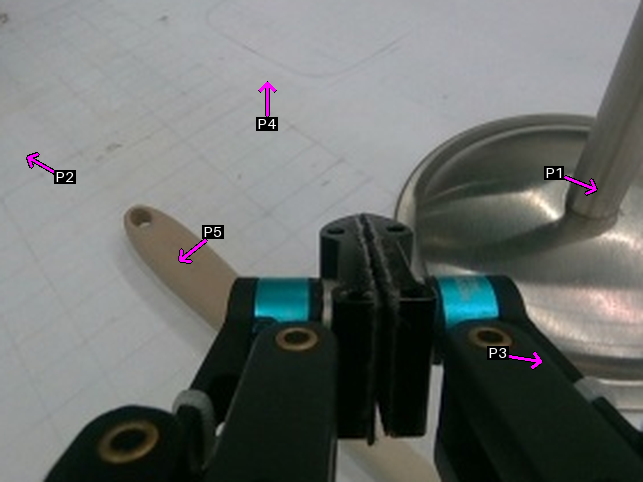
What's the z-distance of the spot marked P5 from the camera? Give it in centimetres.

20.8

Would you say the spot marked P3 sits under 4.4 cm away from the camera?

no

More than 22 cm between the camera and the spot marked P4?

yes

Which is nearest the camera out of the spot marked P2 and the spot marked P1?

spot marked P1

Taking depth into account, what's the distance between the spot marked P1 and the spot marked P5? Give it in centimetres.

16.2

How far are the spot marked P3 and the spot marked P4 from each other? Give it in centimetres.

26.7

